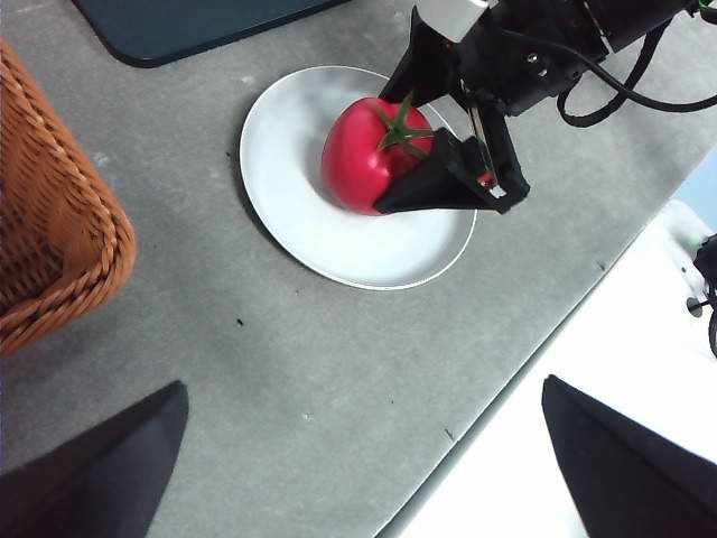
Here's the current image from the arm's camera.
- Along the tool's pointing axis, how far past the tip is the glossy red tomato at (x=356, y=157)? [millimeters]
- About 234 mm
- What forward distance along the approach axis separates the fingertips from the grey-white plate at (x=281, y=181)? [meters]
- About 0.260 m
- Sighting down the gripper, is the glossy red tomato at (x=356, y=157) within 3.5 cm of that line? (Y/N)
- Y
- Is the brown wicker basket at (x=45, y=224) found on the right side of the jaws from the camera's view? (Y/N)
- N
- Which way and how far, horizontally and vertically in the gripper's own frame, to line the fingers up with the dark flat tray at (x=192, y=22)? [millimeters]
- 132 mm left / 110 mm up
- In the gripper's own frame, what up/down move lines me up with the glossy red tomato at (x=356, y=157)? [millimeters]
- 23 mm up
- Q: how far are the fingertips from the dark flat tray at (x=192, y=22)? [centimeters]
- About 36.3 cm
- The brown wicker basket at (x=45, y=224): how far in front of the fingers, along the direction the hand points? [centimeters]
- About 16.8 cm
